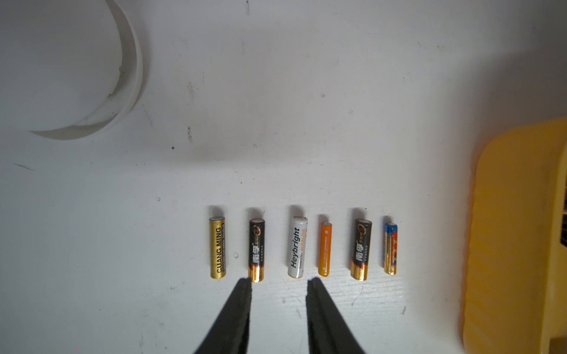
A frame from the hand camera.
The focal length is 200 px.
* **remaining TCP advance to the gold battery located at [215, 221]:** 0.072 m.
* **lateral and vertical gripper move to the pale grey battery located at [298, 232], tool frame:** Right: 0.014 m / down: 0.031 m.
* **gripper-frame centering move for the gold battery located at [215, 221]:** Left: 0.056 m / down: 0.023 m.
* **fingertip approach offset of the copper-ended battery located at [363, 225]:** 0.073 m.
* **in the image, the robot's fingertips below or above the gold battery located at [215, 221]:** Below.
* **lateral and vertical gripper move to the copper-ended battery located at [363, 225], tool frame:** Right: 0.072 m / down: 0.028 m.
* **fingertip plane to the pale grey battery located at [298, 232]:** 0.069 m.
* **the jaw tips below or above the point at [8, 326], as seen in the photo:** Above.
